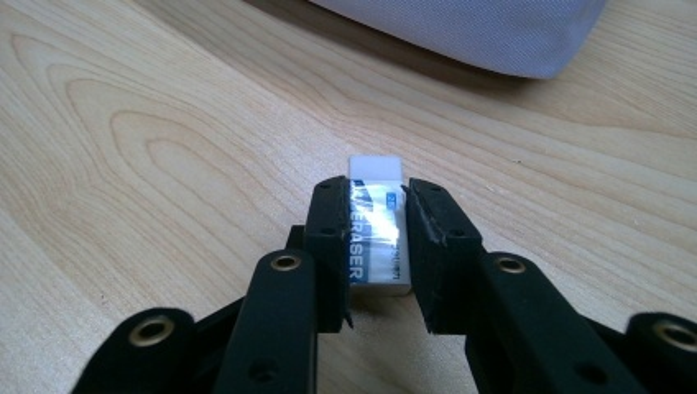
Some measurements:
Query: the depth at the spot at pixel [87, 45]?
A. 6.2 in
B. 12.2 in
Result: A.
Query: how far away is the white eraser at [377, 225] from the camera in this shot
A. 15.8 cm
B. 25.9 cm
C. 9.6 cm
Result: C.
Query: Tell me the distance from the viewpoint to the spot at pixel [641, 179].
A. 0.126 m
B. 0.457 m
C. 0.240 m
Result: A.
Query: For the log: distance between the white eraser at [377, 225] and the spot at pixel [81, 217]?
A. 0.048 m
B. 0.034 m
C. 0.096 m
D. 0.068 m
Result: C.
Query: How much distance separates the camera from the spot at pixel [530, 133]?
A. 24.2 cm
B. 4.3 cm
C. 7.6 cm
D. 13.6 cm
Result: D.
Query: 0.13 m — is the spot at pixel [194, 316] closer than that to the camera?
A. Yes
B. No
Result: A.
